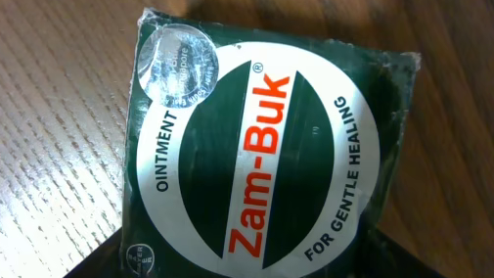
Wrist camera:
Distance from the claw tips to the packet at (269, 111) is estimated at 47 mm.
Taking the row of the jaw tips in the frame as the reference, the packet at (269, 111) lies above it.
